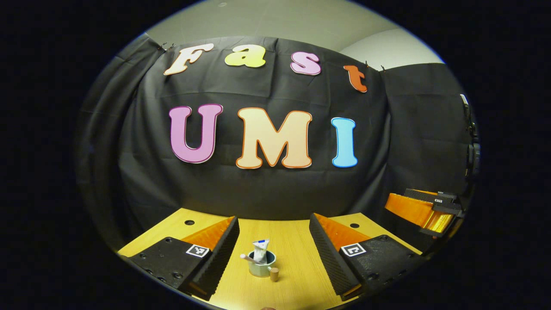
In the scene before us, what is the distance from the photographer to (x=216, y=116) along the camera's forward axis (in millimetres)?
534

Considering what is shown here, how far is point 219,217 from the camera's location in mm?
622

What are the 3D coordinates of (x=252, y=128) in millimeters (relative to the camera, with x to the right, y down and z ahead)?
(-99, -143, 580)

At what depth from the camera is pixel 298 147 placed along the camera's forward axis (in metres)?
0.616

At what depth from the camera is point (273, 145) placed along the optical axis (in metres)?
0.601

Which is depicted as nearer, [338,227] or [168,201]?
[338,227]

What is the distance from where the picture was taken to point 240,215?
637mm

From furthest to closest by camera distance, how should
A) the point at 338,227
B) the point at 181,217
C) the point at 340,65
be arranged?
1. the point at 340,65
2. the point at 181,217
3. the point at 338,227

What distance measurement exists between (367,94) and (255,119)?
72.8 cm

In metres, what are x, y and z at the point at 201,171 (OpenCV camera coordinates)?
(-0.342, 0.072, 0.572)

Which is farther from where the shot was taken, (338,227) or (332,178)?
(332,178)

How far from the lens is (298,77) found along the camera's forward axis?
0.596 m

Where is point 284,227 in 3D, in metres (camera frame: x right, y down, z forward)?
(0.044, 0.389, 0.598)

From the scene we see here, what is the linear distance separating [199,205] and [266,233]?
14.90 inches

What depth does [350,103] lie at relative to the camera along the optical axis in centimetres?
63.5

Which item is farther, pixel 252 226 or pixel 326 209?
pixel 326 209

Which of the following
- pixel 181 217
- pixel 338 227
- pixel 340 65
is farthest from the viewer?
pixel 340 65

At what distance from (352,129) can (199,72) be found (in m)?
0.895

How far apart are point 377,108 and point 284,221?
97.1cm

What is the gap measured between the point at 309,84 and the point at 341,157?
1.518ft

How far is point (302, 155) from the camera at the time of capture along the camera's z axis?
62.3cm

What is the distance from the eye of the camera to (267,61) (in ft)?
1.847

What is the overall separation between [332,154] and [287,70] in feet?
1.807
